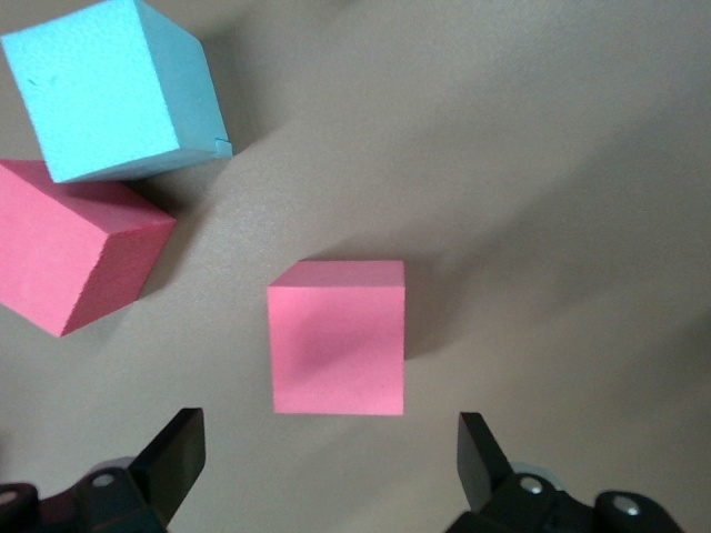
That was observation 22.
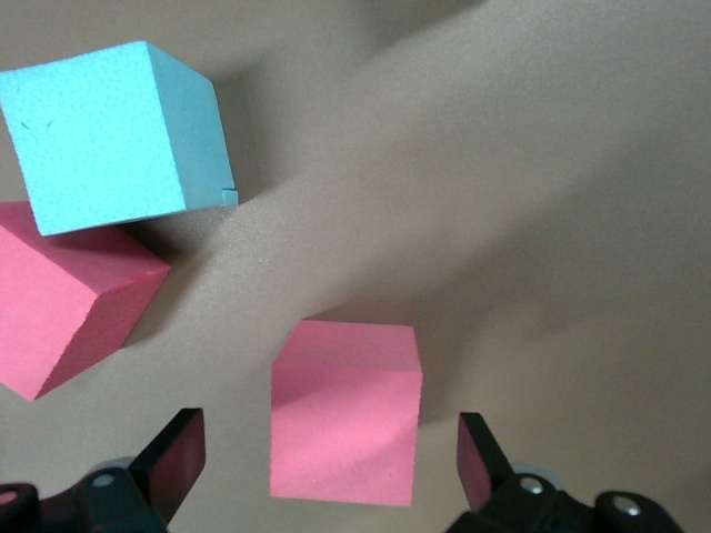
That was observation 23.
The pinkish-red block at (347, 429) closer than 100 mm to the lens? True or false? False
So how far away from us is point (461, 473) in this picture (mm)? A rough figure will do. 146 mm
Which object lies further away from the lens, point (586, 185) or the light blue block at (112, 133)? Point (586, 185)
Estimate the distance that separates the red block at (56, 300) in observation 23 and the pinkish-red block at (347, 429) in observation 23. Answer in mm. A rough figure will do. 127 mm
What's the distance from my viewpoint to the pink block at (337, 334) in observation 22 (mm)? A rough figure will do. 188 mm
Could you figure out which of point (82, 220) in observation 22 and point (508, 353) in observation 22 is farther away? Point (508, 353) in observation 22
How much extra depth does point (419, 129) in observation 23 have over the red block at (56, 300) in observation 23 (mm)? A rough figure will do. 36 mm
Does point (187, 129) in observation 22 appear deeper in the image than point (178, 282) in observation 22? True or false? False
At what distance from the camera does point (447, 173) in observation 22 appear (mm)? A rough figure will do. 226 mm
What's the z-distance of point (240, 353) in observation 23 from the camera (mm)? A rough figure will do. 233 mm
